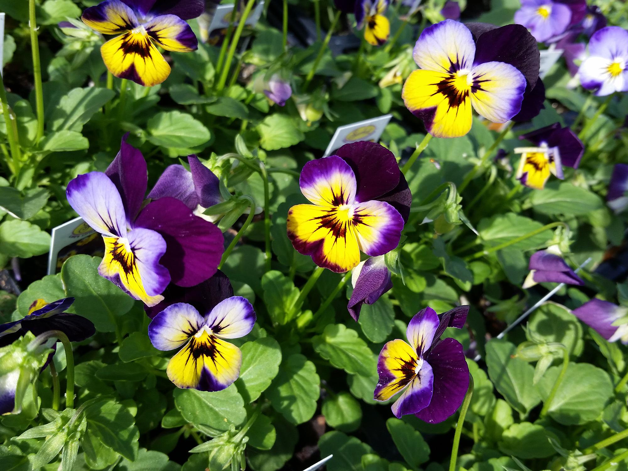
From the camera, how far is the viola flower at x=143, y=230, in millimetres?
180 mm.
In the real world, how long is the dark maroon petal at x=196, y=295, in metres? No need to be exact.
0.02 m.
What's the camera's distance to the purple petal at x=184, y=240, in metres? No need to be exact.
0.19 m.
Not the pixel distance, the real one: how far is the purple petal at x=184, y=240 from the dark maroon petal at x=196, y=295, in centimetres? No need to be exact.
2 cm.
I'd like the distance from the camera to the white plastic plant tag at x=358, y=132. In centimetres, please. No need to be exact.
27 cm.
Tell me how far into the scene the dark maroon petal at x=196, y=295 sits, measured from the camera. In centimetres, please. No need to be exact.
20 cm.
